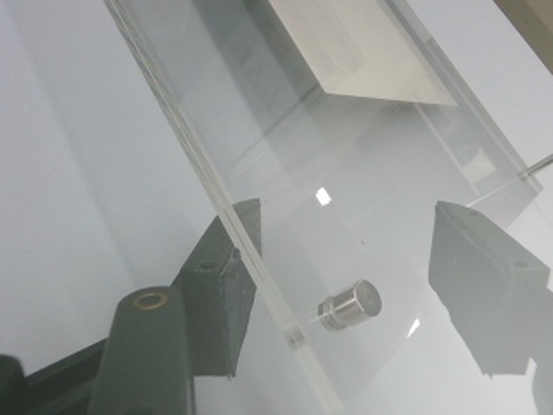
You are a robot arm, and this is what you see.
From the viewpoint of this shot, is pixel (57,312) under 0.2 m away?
Yes
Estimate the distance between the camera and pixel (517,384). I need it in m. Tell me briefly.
0.148 m or so.
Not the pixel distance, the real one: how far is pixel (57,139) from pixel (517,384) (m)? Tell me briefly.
Around 0.195 m.
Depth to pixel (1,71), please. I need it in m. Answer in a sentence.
It's about 0.124 m away.
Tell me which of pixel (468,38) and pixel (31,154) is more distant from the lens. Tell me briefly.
Pixel (468,38), by depth.
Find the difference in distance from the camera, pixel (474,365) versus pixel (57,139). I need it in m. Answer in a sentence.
I'd say 0.020 m.
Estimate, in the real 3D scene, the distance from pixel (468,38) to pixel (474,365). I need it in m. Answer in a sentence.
It's about 0.282 m.
